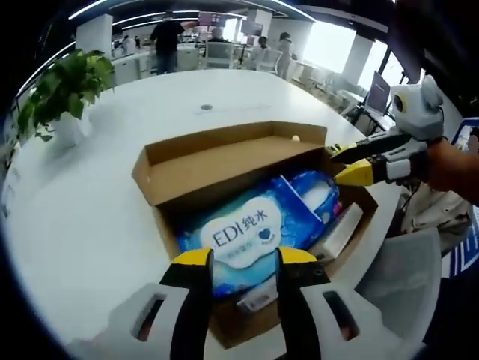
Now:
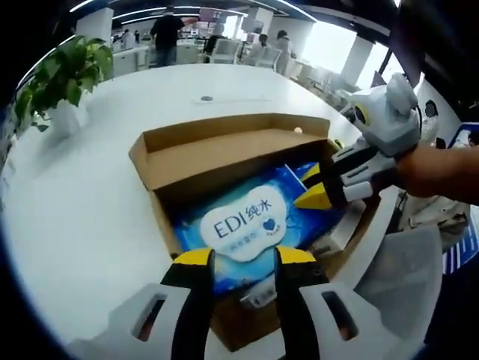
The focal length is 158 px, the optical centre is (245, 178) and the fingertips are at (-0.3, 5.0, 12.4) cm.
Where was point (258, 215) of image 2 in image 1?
[254, 225]
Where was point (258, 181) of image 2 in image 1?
[255, 192]
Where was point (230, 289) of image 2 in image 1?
[227, 293]
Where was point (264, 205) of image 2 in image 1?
[260, 215]
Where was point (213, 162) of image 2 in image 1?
[211, 176]
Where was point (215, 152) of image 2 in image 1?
[214, 165]
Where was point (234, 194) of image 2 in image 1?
[232, 206]
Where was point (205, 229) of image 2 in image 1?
[205, 238]
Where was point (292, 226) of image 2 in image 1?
[287, 234]
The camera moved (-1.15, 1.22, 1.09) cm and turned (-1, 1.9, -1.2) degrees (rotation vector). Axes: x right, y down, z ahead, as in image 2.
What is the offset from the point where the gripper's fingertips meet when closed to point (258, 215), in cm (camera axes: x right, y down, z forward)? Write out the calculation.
Match in image 1: (254, 225)
Lens distortion: small
Corrected for the turn = (254, 225) rotated by (1, -1.9, 1.2) degrees = (248, 222)
Disparity in x = 248 - 258 = -10 px
Pixels from centre = 248 - 245 = 3 px
Depth = (focal length * move right - pixels from centre * move ahead) / disparity = (158 * (-1.15) - 3 * 1.09) / (-10) = (-181.7 - 3.27) / (-10) = -184.97 / (-10) = 18.5 cm
Right of the camera = (x - centre x) * depth / focal length = (258 - 245) * 18.5 / 158 = 1.5 cm
Down from the camera = (y - centre y) * depth / focal length = (215 - 178) * 18.5 / 158 = 4.3 cm
From the fingertips = (right, down, depth) - fingertips = (1.5, 4.3, 18.5) - (-0.3, 5.0, 12.4) = (1.8, -0.7, 6.1) cm
If I closed now, would that point be between the fingertips? no
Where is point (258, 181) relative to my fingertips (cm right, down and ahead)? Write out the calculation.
Match in image 1: (255, 192)
Lens distortion: small
Corrected for the turn = (255, 192) rotated by (1, -1.9, 1.2) degrees = (249, 189)
Disparity in x = 249 - 258 = -9 px, too small to triangulate
Estimated depth ~ 20.7 cm
Right of the camera = (x - centre x) * depth / focal length = (258 - 245) * 20.7 / 158 = 1.7 cm
Down from the camera = (y - centre y) * depth / focal length = (181 - 178) * 20.7 / 158 = 0.4 cm
From the fingertips = (right, down, depth) - fingertips = (1.7, 0.4, 20.7) - (-0.3, 5.0, 12.4) = (2.0, -4.6, 8.3) cm
If I closed now, would that point be between the fingertips? no
